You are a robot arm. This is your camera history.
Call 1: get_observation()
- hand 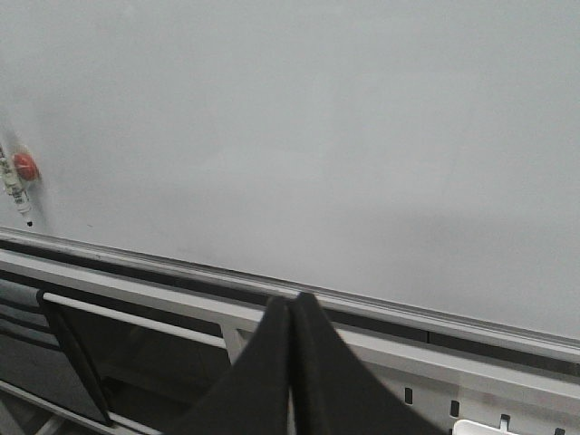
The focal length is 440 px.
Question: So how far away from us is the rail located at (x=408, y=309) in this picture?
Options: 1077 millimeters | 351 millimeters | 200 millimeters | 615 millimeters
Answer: 351 millimeters

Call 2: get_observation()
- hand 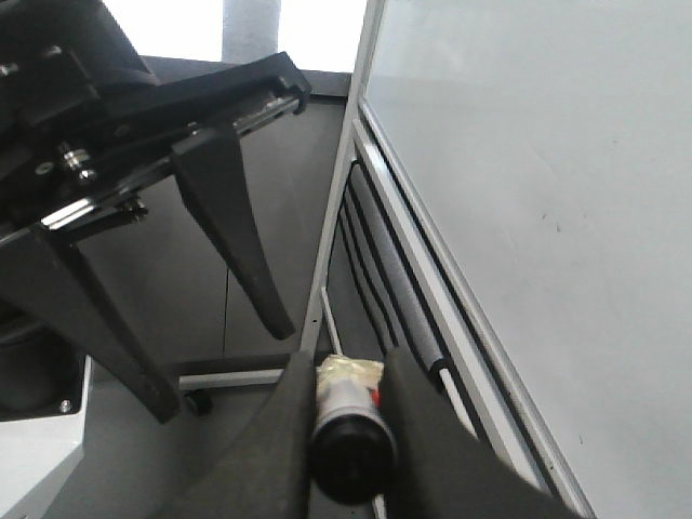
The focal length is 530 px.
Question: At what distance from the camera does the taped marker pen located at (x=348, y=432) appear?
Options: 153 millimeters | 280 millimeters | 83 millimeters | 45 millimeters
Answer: 83 millimeters

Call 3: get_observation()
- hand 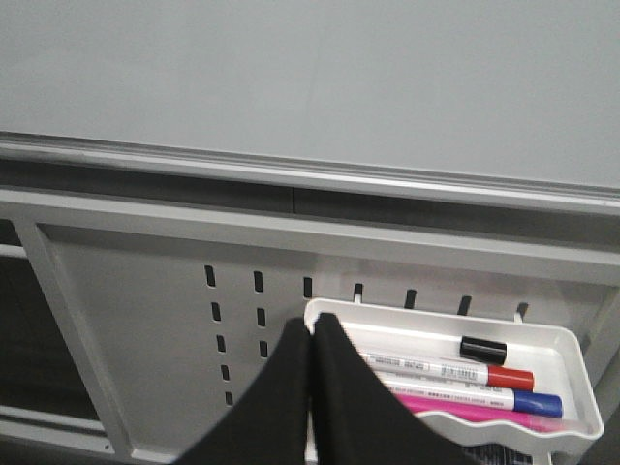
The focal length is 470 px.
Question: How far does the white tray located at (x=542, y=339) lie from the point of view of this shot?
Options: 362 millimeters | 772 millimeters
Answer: 362 millimeters

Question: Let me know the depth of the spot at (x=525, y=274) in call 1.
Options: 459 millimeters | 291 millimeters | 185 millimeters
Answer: 291 millimeters

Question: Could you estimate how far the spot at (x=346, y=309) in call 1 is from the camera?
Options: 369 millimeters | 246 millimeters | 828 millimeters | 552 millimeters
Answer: 369 millimeters

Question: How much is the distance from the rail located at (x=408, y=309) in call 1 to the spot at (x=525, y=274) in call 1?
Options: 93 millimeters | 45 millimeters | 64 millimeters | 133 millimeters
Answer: 93 millimeters

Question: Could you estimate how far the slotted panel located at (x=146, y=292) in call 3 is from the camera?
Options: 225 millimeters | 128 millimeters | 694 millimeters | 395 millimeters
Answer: 395 millimeters

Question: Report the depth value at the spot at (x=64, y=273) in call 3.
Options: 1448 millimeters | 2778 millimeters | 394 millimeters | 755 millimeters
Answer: 394 millimeters

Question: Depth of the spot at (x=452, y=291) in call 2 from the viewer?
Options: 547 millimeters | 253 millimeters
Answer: 547 millimeters

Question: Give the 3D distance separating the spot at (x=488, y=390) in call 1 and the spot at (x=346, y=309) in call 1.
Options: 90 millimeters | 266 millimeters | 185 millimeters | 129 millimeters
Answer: 129 millimeters

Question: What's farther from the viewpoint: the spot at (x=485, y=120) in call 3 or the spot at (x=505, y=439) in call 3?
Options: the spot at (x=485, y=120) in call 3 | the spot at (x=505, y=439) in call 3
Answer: the spot at (x=505, y=439) in call 3

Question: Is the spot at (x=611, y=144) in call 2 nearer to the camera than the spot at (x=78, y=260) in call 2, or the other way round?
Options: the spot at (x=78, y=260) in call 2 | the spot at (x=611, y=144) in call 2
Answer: the spot at (x=78, y=260) in call 2

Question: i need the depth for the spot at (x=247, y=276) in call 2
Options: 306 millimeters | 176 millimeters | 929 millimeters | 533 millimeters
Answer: 176 millimeters

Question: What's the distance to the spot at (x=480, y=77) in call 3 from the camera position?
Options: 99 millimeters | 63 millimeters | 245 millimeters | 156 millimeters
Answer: 245 millimeters

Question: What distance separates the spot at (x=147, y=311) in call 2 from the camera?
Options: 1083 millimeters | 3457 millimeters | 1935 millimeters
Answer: 1083 millimeters

